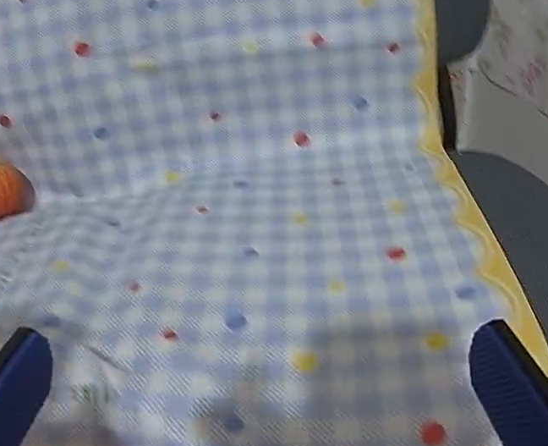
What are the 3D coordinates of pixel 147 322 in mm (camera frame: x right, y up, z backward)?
(-92, -73, -369)

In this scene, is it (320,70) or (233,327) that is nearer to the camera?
(233,327)

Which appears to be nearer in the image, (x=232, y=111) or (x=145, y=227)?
(x=145, y=227)

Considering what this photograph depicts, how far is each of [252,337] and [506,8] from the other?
65.7cm

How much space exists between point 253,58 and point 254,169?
0.120m

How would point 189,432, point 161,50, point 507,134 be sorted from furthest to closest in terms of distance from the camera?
1. point 507,134
2. point 161,50
3. point 189,432

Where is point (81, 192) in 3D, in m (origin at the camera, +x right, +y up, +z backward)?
(-0.226, 0.034, -0.584)

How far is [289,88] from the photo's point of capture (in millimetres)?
550

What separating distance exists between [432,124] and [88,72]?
0.384 meters

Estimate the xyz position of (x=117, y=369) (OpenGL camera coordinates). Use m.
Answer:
(-0.105, -0.100, -0.332)

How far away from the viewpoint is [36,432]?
30.4cm

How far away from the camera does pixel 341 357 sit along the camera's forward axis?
1.113 feet

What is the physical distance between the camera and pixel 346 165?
557 mm

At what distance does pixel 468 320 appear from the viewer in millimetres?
349

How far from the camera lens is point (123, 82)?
52.7cm

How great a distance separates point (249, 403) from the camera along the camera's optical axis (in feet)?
1.035

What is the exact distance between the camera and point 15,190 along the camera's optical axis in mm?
554

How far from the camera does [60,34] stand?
48.6 cm

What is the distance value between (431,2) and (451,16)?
0.089ft

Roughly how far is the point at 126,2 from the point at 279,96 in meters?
0.193

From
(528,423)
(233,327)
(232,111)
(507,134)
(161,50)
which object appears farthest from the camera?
(507,134)

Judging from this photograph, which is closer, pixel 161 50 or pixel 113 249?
pixel 113 249

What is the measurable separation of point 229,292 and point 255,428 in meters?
0.125
